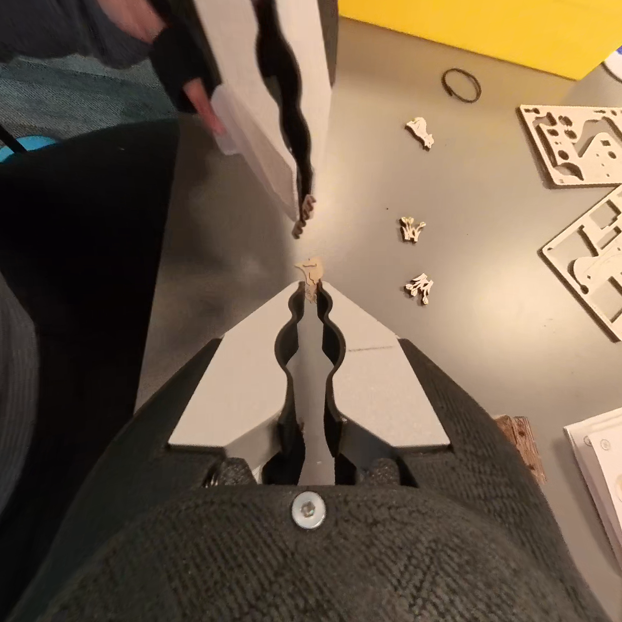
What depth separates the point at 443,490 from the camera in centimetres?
5.6

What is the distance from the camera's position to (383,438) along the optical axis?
6.6cm

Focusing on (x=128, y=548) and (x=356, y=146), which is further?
(x=356, y=146)

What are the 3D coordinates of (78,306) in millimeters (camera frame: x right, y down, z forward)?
(-202, -4, 251)

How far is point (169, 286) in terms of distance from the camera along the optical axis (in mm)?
179

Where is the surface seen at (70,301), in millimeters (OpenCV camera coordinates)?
(-208, -8, 249)

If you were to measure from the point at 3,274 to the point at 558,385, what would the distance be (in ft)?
1.411

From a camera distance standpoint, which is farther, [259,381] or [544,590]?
[259,381]

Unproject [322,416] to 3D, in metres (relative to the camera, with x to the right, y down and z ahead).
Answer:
(0.007, 0.063, 0.172)

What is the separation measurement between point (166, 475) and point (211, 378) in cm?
2.7

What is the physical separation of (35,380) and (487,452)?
28.4cm

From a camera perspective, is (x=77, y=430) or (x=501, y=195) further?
(x=501, y=195)

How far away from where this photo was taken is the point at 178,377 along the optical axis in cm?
8.2

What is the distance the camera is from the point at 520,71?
0.288 m

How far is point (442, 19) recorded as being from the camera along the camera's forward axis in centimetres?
25.9

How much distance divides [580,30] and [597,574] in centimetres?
42.3

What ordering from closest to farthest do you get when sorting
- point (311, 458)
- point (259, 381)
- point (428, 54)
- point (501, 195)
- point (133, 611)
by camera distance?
point (133, 611), point (259, 381), point (311, 458), point (501, 195), point (428, 54)

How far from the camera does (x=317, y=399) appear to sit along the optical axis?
17.5 centimetres

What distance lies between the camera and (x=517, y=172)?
251 mm

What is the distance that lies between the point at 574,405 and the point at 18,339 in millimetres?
403

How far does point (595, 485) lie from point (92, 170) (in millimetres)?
469

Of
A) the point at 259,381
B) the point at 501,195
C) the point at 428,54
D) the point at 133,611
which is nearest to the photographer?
the point at 133,611

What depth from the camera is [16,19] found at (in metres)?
0.159
